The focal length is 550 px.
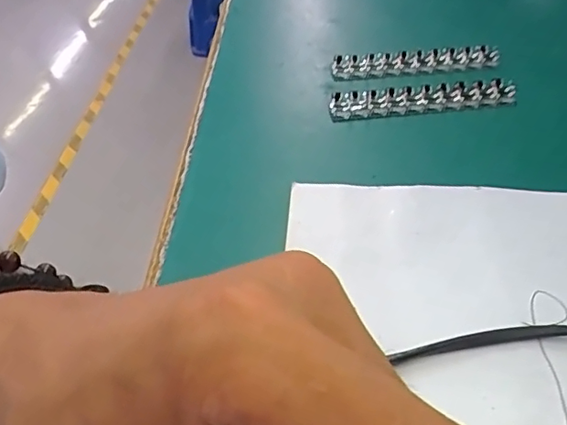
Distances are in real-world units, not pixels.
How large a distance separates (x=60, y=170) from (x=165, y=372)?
5.172 ft

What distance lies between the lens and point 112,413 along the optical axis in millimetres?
113

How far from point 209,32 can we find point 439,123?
1.65 metres

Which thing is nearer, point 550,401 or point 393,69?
point 550,401

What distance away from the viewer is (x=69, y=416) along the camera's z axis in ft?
0.40

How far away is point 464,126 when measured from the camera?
34.0 centimetres

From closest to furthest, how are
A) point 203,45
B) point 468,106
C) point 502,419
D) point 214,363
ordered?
1. point 214,363
2. point 502,419
3. point 468,106
4. point 203,45

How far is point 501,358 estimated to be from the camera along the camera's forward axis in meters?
0.19

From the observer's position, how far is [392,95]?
1.073 feet

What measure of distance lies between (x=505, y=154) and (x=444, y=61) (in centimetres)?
7.4

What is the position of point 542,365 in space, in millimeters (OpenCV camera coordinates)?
(89, 53, 189)

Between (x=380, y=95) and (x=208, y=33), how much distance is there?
5.404 ft

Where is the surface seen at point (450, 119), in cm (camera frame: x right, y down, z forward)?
(10.0, -5.6, 33.1)

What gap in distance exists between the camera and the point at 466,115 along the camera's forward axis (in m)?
0.33

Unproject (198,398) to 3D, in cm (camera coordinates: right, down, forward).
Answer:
(-1.5, 3.3, 9.8)

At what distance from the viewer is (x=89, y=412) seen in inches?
4.64

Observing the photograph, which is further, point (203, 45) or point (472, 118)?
point (203, 45)

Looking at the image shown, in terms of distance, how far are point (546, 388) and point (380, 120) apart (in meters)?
0.18

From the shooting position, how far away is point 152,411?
0.345ft

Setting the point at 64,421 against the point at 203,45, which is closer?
the point at 64,421

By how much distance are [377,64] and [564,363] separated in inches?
9.09

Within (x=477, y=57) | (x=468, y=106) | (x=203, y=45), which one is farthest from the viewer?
(x=203, y=45)

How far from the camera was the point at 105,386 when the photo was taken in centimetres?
11.6
